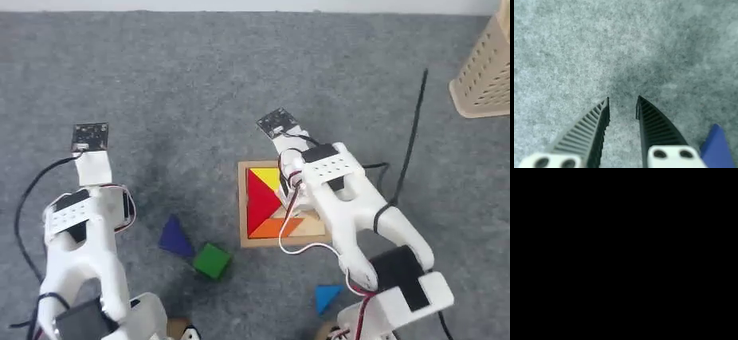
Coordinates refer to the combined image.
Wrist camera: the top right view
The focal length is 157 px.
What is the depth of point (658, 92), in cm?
12.4
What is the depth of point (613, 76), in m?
0.126
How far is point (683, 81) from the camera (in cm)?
12.1
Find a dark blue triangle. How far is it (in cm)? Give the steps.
Pixel: (717, 147)
Opposite edges: (700, 153), (727, 145)
Apparent span = sqrt((727 - 700)^2 + (153 - 145)^2) = 28 px
Physical span ≈ 2.0 cm
Depth = focal length * physical span / apparent span = 157 * 2.0 / 28 = 11.2 cm
